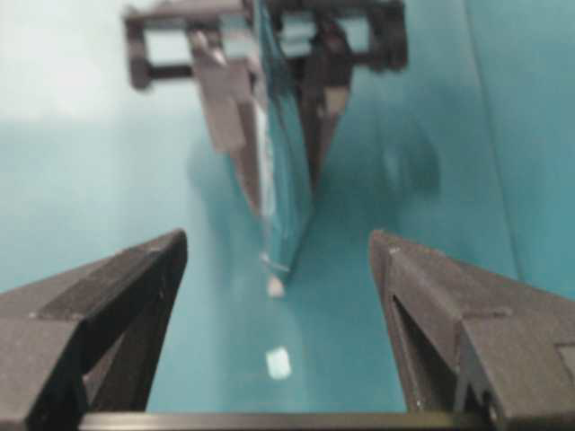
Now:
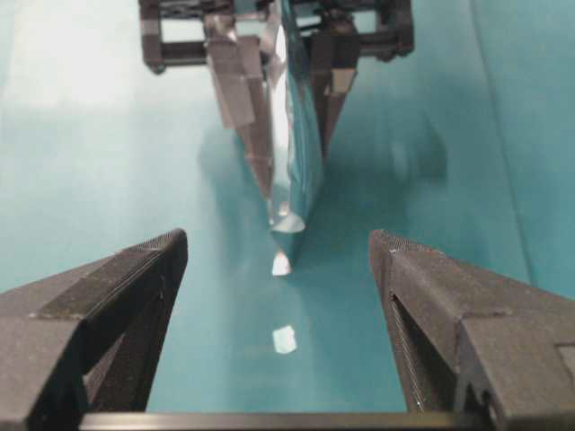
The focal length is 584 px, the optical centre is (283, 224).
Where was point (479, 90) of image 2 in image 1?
[473, 98]
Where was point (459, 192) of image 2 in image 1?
[454, 204]
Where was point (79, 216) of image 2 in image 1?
[66, 234]
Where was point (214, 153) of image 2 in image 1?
[204, 167]
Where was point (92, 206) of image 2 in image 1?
[80, 224]
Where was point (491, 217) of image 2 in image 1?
[487, 230]
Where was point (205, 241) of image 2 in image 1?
[196, 259]
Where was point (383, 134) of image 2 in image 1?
[376, 145]
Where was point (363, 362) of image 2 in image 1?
[359, 380]
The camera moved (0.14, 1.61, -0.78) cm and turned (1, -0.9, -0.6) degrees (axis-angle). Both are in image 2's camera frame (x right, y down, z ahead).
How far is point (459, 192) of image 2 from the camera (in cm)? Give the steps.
Same point in image 1: (454, 204)
Lens distortion: small
Without the rotation = (454, 204) rotated by (-1, 0.9, 0.6) degrees = (464, 216)
Disparity in y = 216 - 192 = 24 px
Pixels from centre = 216 - 224 = -8 px
Depth = (focal length * move down - pixels from centre * move ahead) / disparity = (584 * 1.61 - (-8) * (-0.78)) / 24 = (940.24 - 6.24) / 24 = 934 / 24 = 38.9 cm
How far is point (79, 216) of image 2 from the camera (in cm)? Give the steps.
Same point in image 1: (66, 234)
Lens distortion: small
Without the rotation = (66, 234) rotated by (-1, 0.9, 0.6) degrees = (76, 242)
Disparity in y = 242 - 216 = 26 px
Pixels from centre = 242 - 224 = 18 px
Depth = (focal length * move down - pixels from centre * move ahead) / disparity = (584 * 1.61 - 18 * (-0.78)) / 26 = (940.24 - (-14.04)) / 26 = 954.28 / 26 = 36.7 cm
